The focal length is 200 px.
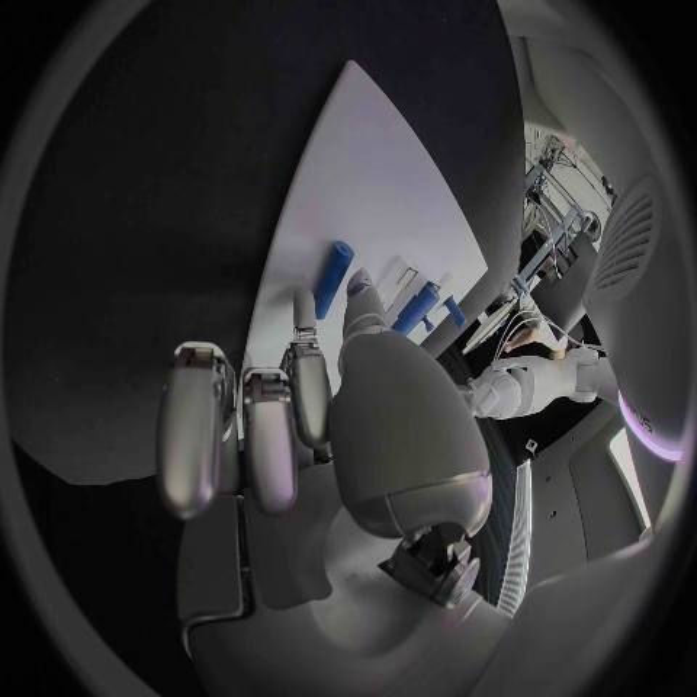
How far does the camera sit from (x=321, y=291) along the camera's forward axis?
0.430ft

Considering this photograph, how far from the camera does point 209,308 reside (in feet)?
0.370

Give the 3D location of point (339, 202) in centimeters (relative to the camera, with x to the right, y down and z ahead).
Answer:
(-0.3, -6.7, 10.1)

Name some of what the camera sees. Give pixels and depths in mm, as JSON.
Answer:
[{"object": "board", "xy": [349, 161], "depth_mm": 86}, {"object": "peg", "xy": [334, 280], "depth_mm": 124}]

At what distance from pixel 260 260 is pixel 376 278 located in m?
0.102

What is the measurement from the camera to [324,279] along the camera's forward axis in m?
0.127

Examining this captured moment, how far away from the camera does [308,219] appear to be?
10.1cm

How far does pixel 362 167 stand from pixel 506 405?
0.436 meters

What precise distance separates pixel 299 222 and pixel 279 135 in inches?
1.56

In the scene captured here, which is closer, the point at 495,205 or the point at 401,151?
the point at 401,151

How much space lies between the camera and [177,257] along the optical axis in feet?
0.258

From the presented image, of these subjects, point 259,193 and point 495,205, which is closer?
point 259,193

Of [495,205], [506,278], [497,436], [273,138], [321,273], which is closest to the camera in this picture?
[273,138]

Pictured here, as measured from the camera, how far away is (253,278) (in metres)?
0.115

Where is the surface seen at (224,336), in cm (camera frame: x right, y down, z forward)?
(-9.2, -0.7, 13.5)

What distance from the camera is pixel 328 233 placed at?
0.114 m

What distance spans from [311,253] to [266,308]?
0.045 metres

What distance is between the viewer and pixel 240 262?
0.103 m
